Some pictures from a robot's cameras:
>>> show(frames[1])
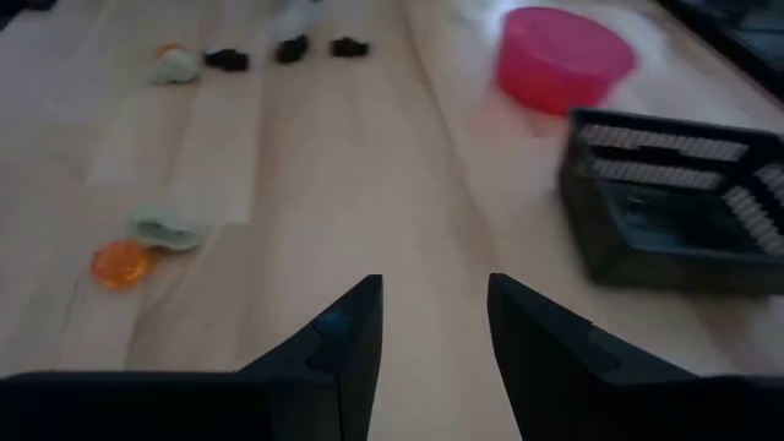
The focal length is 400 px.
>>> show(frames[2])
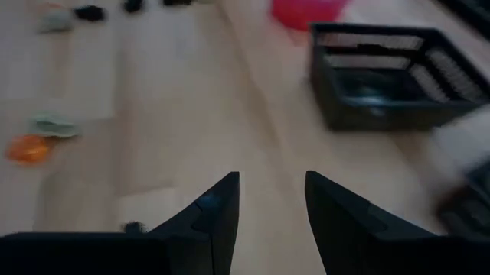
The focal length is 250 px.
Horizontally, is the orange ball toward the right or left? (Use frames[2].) left
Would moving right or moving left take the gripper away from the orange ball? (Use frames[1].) right
